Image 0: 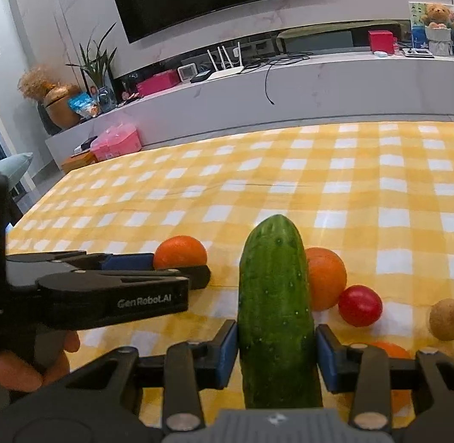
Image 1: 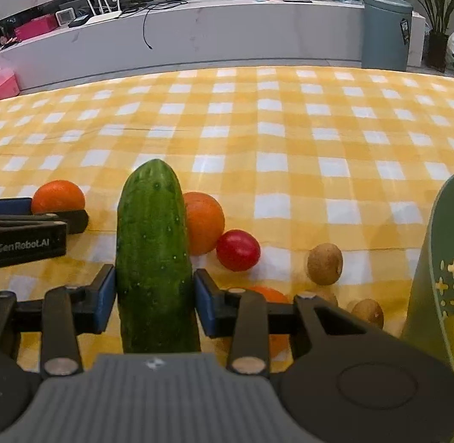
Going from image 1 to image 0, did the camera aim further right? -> No
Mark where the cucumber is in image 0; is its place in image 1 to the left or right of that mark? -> Left
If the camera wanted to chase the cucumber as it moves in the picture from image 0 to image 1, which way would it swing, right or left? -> Left
